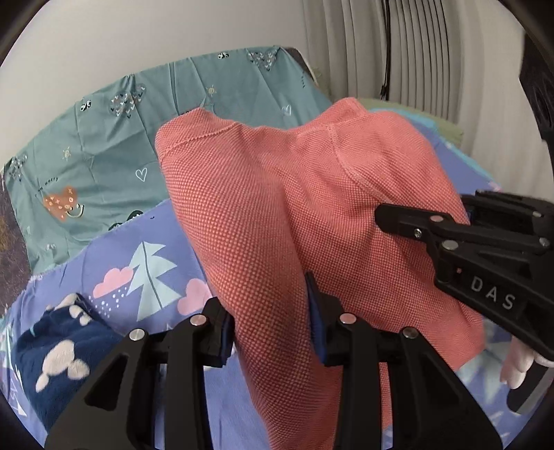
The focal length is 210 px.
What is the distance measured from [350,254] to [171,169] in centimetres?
12.0

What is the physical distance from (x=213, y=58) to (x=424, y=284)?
94.4 centimetres

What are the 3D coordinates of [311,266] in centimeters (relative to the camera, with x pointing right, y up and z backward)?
(2.4, -2.6, -13.4)

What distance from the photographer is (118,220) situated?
0.554 metres

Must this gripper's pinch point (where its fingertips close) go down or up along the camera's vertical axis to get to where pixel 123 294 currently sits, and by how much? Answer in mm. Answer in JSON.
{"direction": "down", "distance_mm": 79}

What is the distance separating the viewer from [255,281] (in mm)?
85

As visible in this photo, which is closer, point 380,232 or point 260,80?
point 380,232

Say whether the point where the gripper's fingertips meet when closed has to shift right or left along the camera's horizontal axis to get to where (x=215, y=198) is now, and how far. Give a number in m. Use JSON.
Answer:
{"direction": "left", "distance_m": 0.026}

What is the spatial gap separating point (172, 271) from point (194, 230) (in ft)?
0.873

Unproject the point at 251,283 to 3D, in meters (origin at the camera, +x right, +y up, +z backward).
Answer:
(-0.009, -0.023, -0.084)

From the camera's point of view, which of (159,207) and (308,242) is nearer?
(308,242)

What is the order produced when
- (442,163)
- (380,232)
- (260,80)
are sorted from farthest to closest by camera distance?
1. (260,80)
2. (442,163)
3. (380,232)

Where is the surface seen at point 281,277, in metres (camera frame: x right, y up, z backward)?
(0.003, -0.023, -0.094)

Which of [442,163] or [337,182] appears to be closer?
[337,182]

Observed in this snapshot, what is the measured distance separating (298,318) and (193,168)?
89 millimetres

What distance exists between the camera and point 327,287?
0.132m

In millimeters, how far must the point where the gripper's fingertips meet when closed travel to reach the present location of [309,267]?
24

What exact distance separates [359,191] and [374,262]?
0.158ft

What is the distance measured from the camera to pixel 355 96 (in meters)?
0.950

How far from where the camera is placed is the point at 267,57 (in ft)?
2.370

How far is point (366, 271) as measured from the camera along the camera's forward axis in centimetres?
13.2

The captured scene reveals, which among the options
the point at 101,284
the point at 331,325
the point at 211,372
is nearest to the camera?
the point at 331,325

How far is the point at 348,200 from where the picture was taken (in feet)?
0.450

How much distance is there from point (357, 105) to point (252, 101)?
2.333ft

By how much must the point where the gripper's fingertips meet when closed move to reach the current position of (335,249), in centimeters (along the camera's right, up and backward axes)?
(4.0, 2.0, -0.4)

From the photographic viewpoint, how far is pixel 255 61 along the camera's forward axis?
70.5cm

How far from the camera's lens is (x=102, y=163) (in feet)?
1.701
